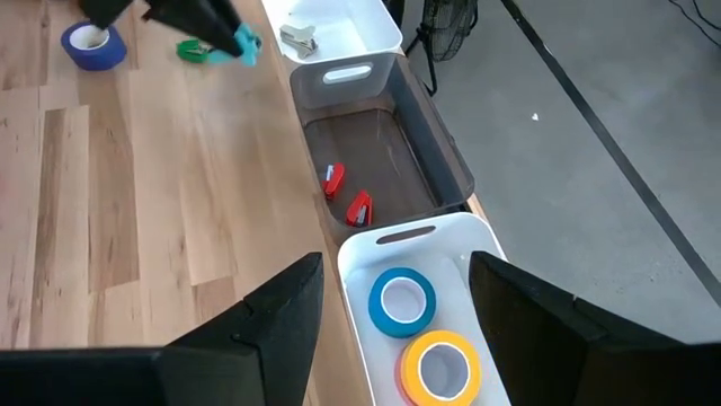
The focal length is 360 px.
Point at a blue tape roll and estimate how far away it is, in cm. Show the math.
Pixel: (401, 300)
Endpoints: (377, 278), (425, 326)
Span in pixels = √((425 − 377)² + (326 − 278)²) = 68 px
Physical span ≈ 6.1 cm
Distance from the camera = focal length × physical span / span in pixels = 360 × 6.1 / 68 = 32.3 cm
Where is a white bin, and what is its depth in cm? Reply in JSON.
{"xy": [356, 29], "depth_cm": 52.8}
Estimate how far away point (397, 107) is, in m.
0.466
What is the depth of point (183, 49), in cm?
46.3
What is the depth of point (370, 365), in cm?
32.6
